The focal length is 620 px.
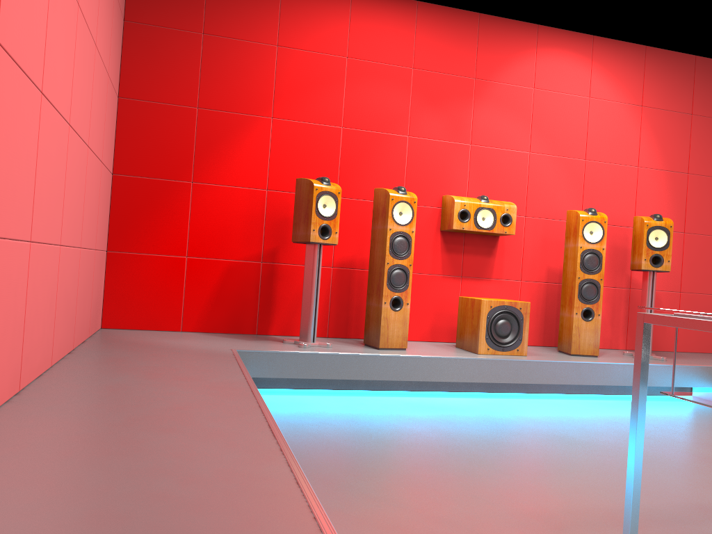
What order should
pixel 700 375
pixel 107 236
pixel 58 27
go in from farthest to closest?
pixel 700 375
pixel 107 236
pixel 58 27

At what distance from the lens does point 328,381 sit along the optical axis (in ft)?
12.4

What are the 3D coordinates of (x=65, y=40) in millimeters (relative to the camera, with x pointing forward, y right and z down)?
(2356, -1109, -865)

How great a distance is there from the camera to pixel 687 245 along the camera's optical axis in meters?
5.18

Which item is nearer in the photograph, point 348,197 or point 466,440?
point 466,440

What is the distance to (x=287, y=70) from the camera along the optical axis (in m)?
4.28

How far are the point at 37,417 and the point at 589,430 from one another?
256 centimetres

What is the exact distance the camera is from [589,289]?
4.32 meters

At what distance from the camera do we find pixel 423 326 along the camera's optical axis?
4.56 meters

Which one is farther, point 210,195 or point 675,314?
point 210,195

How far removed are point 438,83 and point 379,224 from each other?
132 cm

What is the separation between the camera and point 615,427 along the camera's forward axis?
327 cm

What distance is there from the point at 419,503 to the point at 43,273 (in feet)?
5.14

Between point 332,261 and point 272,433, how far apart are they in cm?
267

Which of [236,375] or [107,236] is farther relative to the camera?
[107,236]

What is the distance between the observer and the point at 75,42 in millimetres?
2538

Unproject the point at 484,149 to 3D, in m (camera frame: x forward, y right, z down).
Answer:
(4.68, 0.98, -0.89)

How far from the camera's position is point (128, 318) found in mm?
4020

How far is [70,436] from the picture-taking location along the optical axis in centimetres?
160

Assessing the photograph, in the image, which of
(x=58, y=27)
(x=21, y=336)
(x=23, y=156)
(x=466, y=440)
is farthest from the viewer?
(x=466, y=440)

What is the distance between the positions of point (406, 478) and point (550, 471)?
61 cm

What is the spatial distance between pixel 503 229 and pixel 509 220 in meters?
0.08

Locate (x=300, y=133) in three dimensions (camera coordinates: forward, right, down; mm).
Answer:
(4304, -391, -934)
